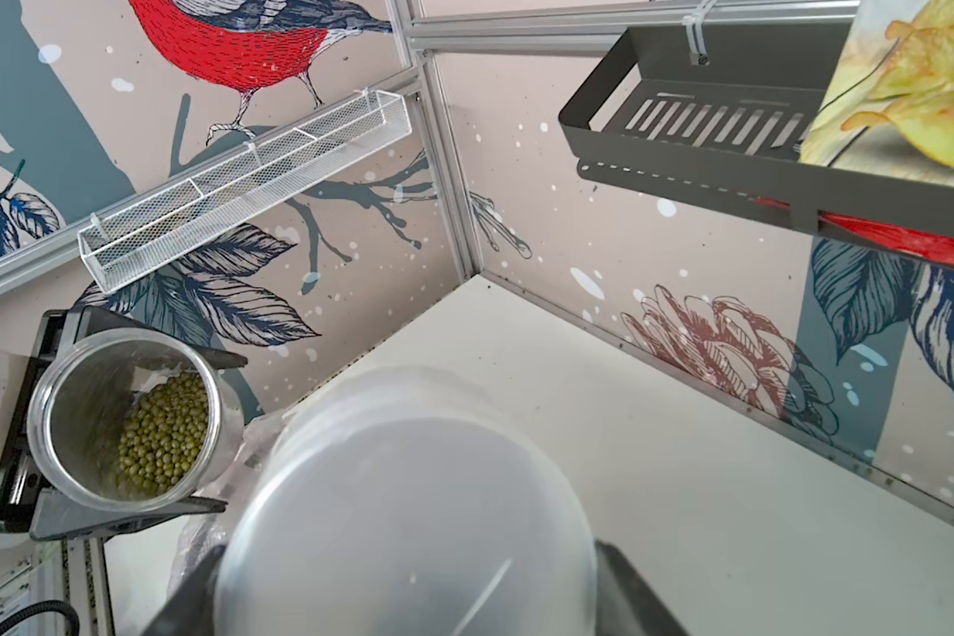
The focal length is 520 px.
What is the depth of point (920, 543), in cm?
46.5
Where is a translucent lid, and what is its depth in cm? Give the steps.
Location: (408, 590)
Opposite edges: (225, 556), (593, 556)
Apparent size = 593 - 225 = 368 px
Actual size ≈ 6.0 cm
Depth = focal length · actual size / apparent size = 520 · 6.0 / 368 = 8.5 cm
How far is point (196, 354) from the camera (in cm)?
21.8
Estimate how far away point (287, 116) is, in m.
0.768
